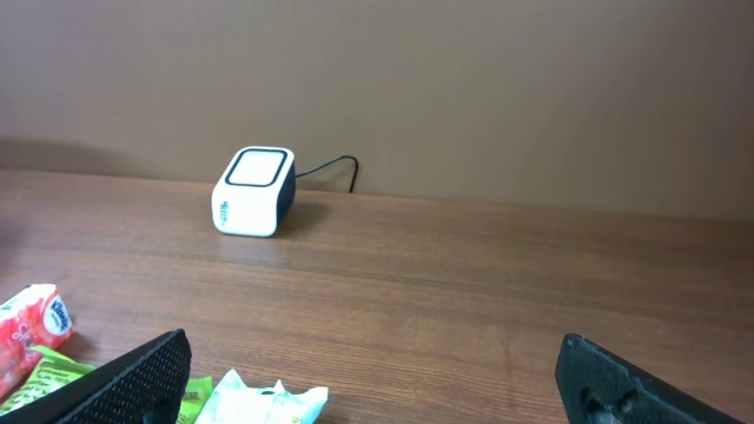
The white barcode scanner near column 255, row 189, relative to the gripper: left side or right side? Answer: Left
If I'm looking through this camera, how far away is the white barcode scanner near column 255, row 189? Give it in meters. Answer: Approx. 0.491 m
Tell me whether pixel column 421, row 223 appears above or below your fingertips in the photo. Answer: Above
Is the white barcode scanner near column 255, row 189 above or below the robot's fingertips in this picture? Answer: Above
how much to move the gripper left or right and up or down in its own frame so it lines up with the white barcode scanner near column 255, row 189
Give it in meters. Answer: Left by 0.155 m / down by 0.107 m
